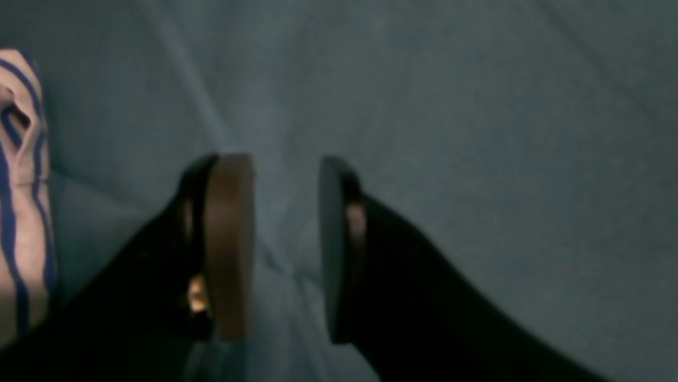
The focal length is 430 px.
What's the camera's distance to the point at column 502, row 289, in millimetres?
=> 147 millimetres.
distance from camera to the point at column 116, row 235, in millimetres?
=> 169 millimetres.
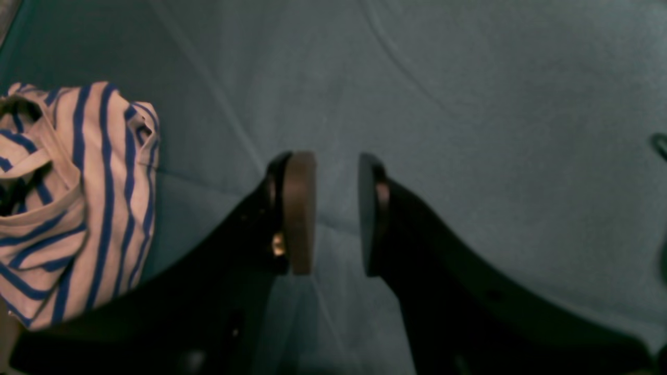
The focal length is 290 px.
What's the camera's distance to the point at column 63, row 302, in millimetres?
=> 190 millimetres.
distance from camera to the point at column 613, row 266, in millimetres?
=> 147 millimetres.
